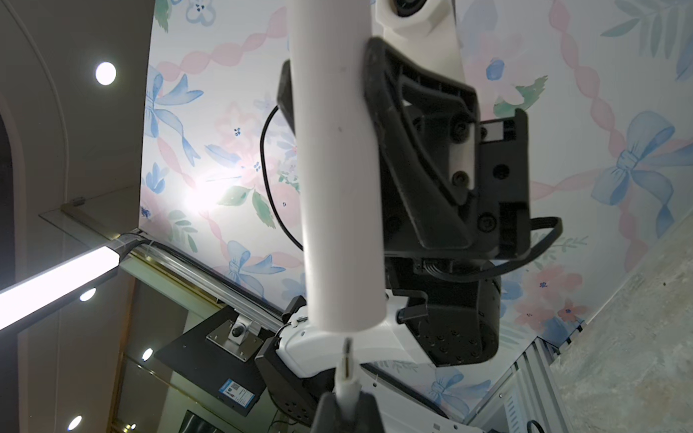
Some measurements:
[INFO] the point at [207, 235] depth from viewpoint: 78.7cm
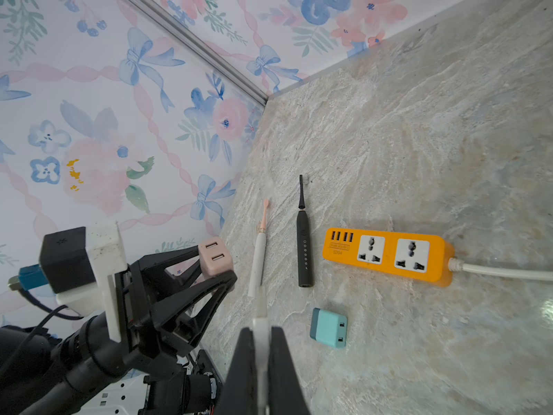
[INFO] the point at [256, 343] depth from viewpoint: 8.2cm
